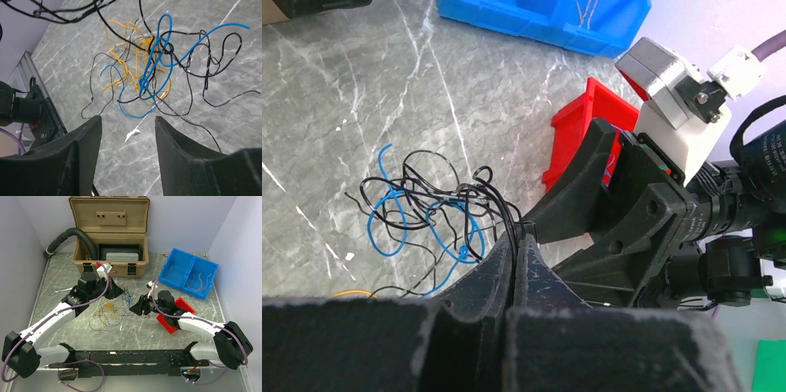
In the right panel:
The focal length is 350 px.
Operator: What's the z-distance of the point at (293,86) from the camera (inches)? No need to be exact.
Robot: 13
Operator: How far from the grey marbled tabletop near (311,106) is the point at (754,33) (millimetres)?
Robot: 635
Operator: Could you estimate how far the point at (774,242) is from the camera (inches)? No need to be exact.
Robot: 10
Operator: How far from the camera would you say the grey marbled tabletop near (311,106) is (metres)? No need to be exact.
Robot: 0.33
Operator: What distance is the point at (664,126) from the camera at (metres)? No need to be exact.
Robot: 0.20
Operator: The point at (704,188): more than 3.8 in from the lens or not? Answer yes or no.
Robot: yes
